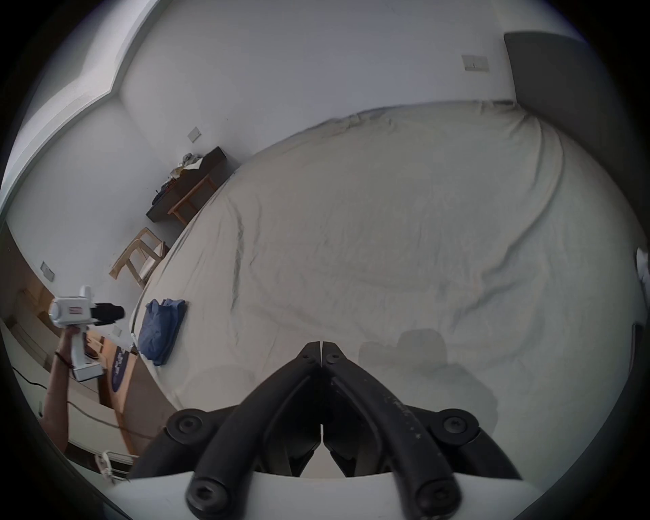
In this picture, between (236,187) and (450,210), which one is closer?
(450,210)

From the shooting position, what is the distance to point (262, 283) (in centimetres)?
34.5

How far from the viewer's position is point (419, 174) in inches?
14.37

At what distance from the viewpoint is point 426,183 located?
1.119 ft

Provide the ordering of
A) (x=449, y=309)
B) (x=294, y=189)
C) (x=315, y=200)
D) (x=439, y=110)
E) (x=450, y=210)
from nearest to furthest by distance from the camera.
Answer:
(x=449, y=309)
(x=450, y=210)
(x=315, y=200)
(x=294, y=189)
(x=439, y=110)

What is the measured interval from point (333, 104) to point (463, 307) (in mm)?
1314

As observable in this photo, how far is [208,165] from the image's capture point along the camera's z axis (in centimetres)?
127.7

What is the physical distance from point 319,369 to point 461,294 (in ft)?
0.672

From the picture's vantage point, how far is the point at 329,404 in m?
0.078

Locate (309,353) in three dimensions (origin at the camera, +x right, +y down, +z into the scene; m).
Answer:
(-0.008, 0.047, 0.089)

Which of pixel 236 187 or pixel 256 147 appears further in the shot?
pixel 256 147

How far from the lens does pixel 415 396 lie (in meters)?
0.152

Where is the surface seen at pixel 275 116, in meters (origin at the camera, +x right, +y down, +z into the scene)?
(-0.356, -1.026, 1.099)

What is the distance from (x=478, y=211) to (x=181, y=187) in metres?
1.643

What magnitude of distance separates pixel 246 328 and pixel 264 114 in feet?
4.751

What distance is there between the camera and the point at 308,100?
96.8 cm

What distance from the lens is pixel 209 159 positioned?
127.4 centimetres

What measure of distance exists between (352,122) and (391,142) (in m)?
0.490

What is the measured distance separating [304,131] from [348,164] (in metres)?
0.894

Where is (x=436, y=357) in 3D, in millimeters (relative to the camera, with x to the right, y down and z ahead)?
(120, 105, 168)

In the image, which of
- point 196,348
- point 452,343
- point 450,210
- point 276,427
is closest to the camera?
point 276,427

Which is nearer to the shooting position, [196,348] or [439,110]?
[196,348]

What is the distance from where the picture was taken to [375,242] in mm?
300
